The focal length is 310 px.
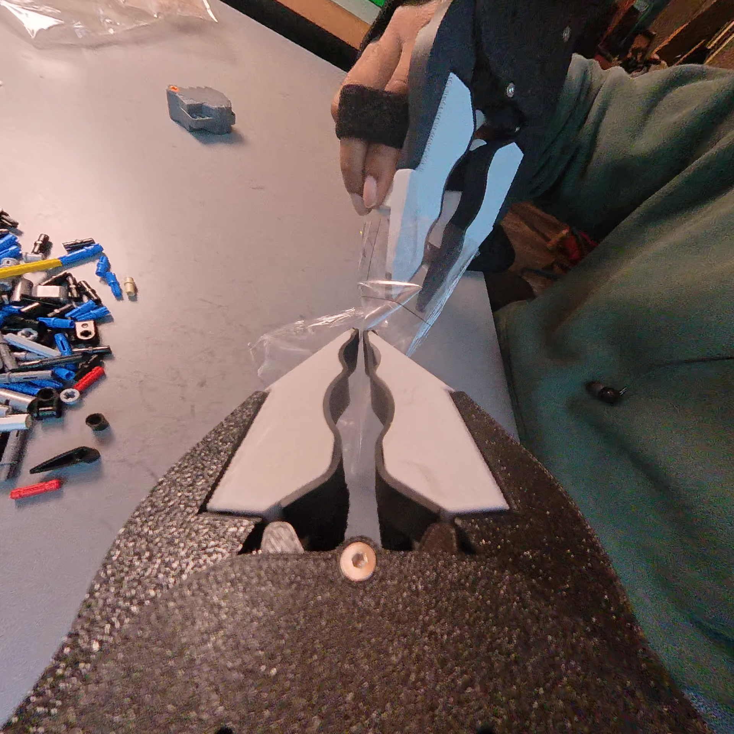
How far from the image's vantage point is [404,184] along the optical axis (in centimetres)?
14.9

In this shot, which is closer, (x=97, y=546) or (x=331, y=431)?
(x=331, y=431)

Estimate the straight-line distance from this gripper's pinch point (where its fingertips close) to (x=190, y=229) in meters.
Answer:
0.19

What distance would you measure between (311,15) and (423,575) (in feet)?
2.22

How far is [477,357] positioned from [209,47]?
0.48 meters

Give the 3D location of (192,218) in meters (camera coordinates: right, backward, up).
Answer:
(-0.139, -0.245, 0.118)

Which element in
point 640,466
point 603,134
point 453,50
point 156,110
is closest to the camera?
point 453,50

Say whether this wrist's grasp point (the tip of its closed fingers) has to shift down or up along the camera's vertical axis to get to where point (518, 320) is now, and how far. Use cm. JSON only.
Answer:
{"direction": "up", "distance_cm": 3.5}

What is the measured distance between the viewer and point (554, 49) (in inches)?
5.98

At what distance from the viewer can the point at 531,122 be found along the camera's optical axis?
168 mm

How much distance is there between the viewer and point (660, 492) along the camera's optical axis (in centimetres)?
20.7

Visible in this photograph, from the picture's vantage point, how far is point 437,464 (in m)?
0.07

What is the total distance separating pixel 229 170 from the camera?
0.29 meters

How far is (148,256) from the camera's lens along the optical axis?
215mm

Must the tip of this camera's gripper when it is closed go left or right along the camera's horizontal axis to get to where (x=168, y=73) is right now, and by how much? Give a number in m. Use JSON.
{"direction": "left", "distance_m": 0.204}

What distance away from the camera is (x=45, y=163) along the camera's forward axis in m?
0.22

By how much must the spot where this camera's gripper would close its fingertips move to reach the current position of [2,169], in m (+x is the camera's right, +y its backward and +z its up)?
(-0.239, -0.049, 0.115)

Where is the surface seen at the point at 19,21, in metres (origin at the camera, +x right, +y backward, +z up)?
(-0.286, -0.254, 0.285)

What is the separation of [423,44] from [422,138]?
33 mm

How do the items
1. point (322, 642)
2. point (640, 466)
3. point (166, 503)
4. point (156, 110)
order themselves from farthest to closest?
point (156, 110), point (640, 466), point (166, 503), point (322, 642)

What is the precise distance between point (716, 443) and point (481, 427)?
21.8 centimetres

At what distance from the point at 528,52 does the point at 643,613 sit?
337 millimetres

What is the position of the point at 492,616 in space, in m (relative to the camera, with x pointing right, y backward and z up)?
(0.019, -0.046, -0.037)

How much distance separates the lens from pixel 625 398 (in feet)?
0.77

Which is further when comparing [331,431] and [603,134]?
[603,134]

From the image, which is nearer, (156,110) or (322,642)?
(322,642)

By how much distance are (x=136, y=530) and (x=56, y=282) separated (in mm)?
200
